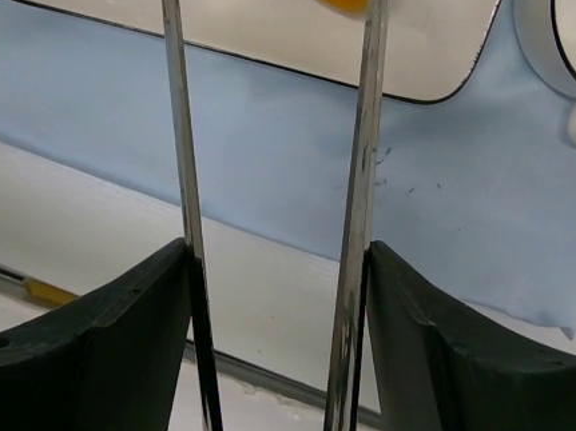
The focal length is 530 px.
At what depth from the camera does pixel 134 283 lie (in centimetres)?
11.0

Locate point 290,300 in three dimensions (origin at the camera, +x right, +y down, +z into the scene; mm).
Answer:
(2, 52, 323)

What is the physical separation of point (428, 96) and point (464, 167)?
1.97 inches

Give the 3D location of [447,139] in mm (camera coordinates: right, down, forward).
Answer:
(87, -42, 282)

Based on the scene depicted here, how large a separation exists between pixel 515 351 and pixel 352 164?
0.718ft

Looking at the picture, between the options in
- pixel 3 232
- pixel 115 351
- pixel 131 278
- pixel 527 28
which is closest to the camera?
pixel 115 351

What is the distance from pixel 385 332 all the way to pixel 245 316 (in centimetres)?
22.1

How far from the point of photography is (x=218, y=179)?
29.4cm

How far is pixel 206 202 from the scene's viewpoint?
299 millimetres

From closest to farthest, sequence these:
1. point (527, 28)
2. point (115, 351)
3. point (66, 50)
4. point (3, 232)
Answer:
point (115, 351), point (527, 28), point (66, 50), point (3, 232)

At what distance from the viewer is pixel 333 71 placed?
0.265 m

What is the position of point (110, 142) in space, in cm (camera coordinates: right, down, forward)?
(-9.9, -4.1, 29.1)

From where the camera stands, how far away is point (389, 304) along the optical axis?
111 mm

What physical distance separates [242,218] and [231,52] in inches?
3.62

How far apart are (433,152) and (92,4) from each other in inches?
7.62

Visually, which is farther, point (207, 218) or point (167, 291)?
point (207, 218)

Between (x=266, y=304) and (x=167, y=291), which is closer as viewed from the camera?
(x=167, y=291)

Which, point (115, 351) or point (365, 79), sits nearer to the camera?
point (115, 351)

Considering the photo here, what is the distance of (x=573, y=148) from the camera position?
283 millimetres

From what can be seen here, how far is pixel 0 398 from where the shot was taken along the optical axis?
0.057 meters

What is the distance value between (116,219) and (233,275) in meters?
0.075

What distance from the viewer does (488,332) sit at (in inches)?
3.27

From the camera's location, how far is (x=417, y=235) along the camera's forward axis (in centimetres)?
30.1
